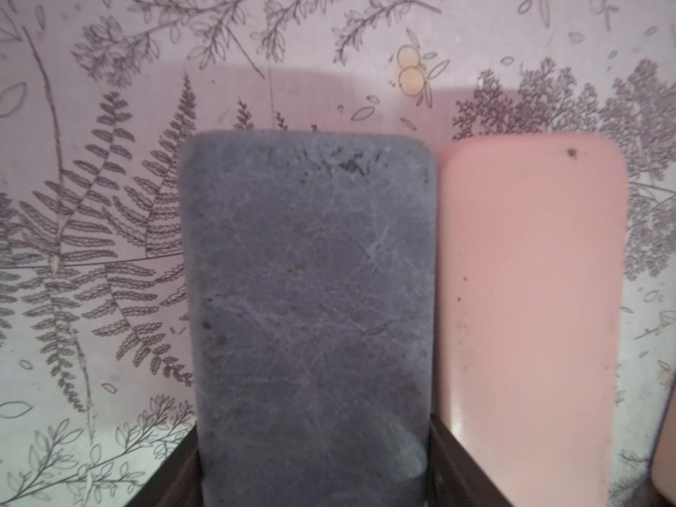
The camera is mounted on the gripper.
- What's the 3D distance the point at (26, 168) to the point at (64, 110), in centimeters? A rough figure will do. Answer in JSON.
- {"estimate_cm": 2}
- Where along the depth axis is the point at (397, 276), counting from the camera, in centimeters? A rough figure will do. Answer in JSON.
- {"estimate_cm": 7}
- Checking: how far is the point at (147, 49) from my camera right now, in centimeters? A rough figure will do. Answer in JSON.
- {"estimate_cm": 9}
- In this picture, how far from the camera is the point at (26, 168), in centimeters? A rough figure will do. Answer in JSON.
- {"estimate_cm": 9}
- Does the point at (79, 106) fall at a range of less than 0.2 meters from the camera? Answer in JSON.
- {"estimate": true}
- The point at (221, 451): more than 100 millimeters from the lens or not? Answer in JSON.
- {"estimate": false}
